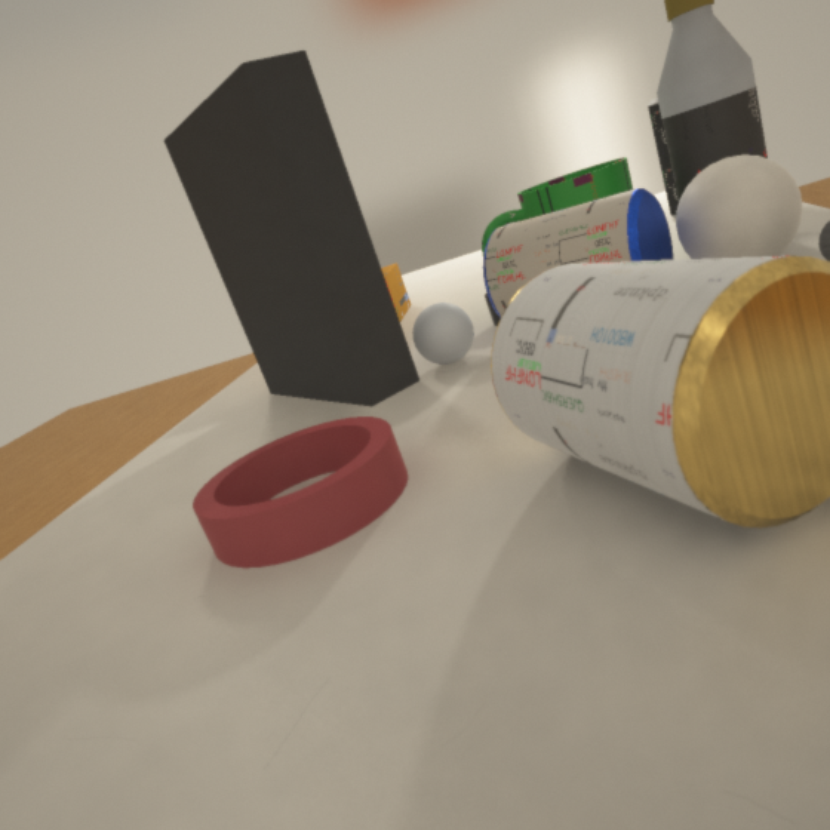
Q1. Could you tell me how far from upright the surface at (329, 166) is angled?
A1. 0°

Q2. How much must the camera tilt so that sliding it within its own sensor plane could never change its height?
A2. 72°

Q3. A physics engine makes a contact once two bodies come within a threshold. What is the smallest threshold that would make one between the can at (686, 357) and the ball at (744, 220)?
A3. 0.170 m

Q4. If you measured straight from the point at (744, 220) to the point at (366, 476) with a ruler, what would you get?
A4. 0.286 m

